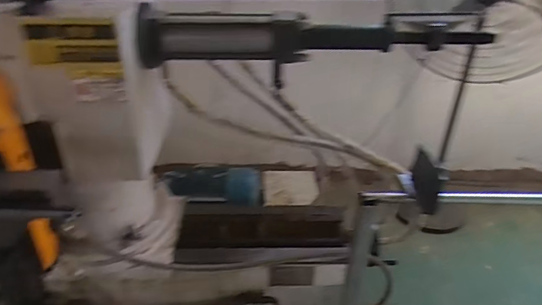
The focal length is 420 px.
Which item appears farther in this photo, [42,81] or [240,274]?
[240,274]

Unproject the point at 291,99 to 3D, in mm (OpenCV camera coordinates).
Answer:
(123, -326, 2579)

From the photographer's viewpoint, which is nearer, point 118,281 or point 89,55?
point 89,55

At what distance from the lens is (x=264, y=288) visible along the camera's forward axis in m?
1.309

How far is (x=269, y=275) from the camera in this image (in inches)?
51.59

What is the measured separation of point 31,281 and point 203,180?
819 millimetres

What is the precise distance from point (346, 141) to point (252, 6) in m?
0.577

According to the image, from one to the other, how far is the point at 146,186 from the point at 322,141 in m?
0.606

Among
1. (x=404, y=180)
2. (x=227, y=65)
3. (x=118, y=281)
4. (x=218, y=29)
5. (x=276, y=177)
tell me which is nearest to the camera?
(x=404, y=180)

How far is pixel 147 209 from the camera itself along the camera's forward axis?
1.280 m

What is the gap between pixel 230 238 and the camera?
1.427 m

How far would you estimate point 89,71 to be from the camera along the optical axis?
887 millimetres

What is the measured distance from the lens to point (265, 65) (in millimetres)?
1411

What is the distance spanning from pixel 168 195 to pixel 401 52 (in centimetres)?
147.5

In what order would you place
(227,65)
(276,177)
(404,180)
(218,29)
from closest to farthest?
(404,180) < (218,29) < (227,65) < (276,177)

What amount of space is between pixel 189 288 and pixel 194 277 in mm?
36

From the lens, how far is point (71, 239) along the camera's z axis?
41.18 inches

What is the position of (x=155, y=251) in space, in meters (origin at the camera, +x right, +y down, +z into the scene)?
(-0.340, 0.291, 1.237)

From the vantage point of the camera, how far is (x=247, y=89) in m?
1.477

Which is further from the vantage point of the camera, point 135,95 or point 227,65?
point 227,65

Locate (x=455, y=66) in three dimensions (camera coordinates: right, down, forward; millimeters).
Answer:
(909, -426, 2080)

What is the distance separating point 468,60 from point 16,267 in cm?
199.2

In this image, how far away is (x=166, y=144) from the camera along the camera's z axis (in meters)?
2.499
